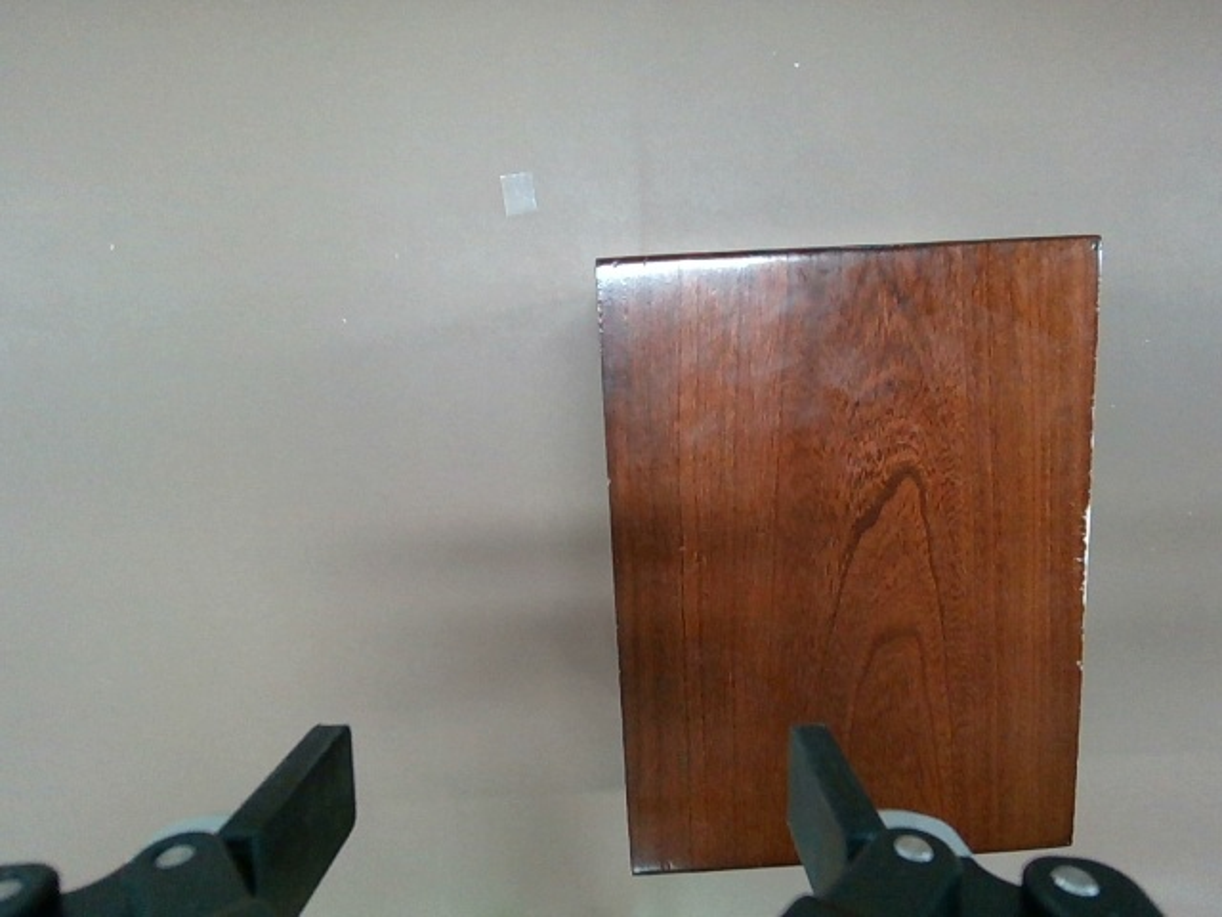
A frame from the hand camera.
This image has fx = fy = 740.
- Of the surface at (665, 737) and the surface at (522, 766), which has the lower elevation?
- The surface at (522, 766).
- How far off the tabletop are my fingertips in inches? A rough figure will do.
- 17 inches.
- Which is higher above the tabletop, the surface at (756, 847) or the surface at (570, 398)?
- The surface at (756, 847).
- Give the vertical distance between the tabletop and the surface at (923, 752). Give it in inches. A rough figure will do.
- 8 inches.
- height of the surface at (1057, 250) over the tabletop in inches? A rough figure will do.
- 8 inches.
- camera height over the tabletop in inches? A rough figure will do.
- 23 inches.
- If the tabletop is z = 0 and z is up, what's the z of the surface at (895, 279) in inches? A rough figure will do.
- 8 inches.
